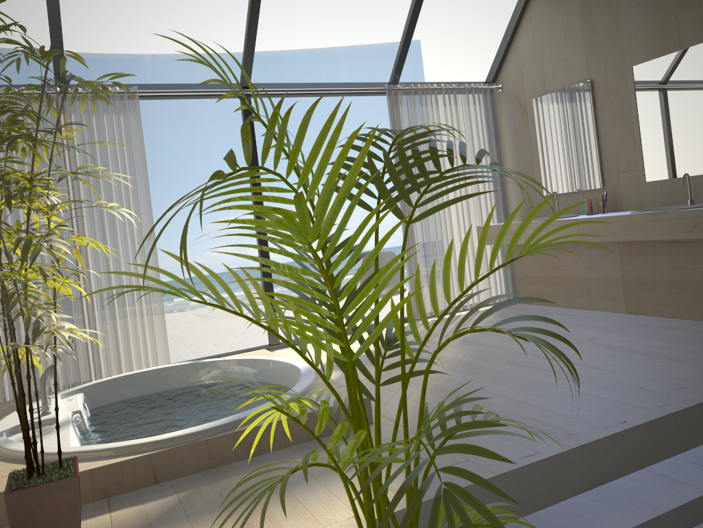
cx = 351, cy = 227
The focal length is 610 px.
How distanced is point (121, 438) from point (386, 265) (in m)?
2.49

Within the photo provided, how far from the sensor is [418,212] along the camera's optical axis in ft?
17.7

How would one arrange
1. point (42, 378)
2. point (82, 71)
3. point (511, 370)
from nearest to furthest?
1. point (42, 378)
2. point (511, 370)
3. point (82, 71)

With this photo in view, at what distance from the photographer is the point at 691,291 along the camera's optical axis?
414 centimetres

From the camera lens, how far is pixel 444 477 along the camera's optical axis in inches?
84.6

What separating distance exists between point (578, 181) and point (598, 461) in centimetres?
319

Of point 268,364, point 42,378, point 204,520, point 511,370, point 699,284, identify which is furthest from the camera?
point 699,284

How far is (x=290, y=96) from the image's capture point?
509cm

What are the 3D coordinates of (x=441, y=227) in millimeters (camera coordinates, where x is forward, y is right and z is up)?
(5472, 807, 2)

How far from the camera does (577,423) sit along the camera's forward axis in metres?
2.52

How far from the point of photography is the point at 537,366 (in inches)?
136

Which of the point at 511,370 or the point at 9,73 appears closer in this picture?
the point at 511,370

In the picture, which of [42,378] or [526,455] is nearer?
[526,455]

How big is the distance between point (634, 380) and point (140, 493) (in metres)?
2.32

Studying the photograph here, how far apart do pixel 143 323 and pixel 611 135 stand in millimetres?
3814

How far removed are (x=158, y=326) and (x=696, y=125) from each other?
4022mm

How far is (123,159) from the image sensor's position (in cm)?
434

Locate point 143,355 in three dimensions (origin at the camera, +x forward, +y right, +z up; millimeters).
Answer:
(4390, -1500, -921)

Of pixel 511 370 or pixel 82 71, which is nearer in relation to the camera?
pixel 511 370

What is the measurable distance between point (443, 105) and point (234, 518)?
4.27 meters

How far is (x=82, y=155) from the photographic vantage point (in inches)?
167

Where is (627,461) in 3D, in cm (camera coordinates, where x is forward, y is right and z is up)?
(237, 108, -91)

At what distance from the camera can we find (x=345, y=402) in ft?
4.29
